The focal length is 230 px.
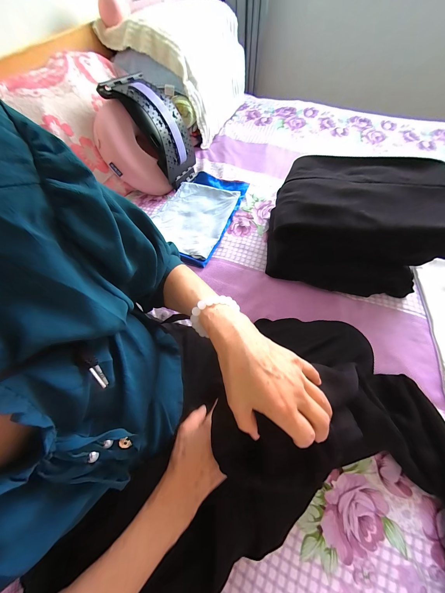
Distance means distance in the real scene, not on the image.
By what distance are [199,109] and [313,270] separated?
0.722 metres

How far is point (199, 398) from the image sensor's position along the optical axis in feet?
1.199

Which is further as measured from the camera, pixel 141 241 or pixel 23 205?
pixel 141 241

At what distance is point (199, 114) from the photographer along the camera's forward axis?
0.813 m

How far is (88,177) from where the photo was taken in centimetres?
15.8

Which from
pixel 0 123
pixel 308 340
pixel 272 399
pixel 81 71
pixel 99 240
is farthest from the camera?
pixel 81 71

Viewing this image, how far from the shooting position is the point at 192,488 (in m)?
0.260

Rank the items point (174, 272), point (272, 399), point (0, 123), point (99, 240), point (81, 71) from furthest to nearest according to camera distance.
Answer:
point (81, 71) > point (174, 272) > point (272, 399) > point (99, 240) > point (0, 123)

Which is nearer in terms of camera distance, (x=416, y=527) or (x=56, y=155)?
(x=56, y=155)

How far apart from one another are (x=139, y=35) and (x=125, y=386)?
3.196ft

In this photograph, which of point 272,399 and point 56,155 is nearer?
point 56,155

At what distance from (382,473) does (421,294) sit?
1.268ft

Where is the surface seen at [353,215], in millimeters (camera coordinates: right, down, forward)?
(228, -140, 395)

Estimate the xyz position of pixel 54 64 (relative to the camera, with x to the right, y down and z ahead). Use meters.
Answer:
(-0.450, -0.623, 0.609)

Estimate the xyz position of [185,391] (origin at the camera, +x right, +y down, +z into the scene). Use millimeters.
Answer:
(-63, 161, 384)

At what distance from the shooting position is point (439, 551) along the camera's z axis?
1.060 feet

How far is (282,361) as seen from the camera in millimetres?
239

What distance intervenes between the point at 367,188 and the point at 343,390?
0.387m

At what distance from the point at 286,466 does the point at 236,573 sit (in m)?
0.211

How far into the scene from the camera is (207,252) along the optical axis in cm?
57.7

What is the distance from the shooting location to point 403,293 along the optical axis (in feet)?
1.681

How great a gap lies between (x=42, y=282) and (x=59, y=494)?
7.52 inches

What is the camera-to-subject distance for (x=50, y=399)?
0.170 m
